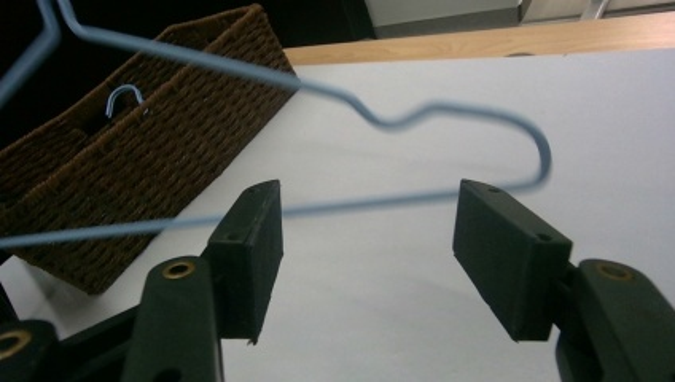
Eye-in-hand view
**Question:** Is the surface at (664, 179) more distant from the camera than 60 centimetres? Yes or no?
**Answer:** No

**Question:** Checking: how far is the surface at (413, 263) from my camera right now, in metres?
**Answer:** 0.254

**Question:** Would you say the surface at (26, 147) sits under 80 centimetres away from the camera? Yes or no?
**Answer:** Yes

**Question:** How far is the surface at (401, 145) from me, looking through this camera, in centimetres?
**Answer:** 34.3

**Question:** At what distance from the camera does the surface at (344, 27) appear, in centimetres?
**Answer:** 134.1

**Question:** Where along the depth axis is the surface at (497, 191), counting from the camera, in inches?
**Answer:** 3.7

